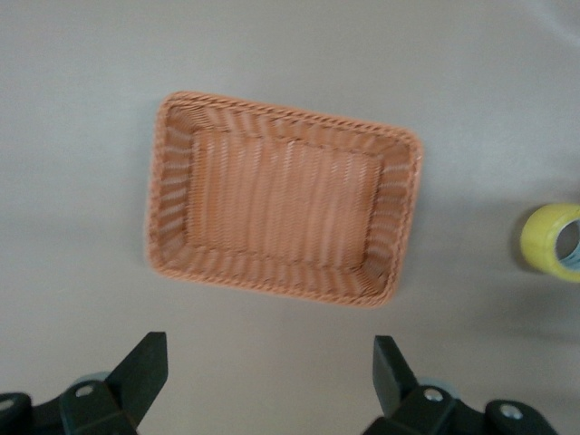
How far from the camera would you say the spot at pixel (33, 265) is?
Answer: In this image, the depth of the spot at pixel (33, 265) is roughly 53.3cm.
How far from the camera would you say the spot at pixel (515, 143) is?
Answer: In this image, the depth of the spot at pixel (515, 143) is roughly 51.6cm.
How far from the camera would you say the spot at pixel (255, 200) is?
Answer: In this image, the depth of the spot at pixel (255, 200) is roughly 52.1cm.
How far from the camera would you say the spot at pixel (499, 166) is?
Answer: In this image, the depth of the spot at pixel (499, 166) is roughly 52.1cm.
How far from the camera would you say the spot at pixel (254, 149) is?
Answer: In this image, the depth of the spot at pixel (254, 149) is roughly 50.7cm.
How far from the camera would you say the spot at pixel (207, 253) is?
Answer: In this image, the depth of the spot at pixel (207, 253) is roughly 52.5cm.
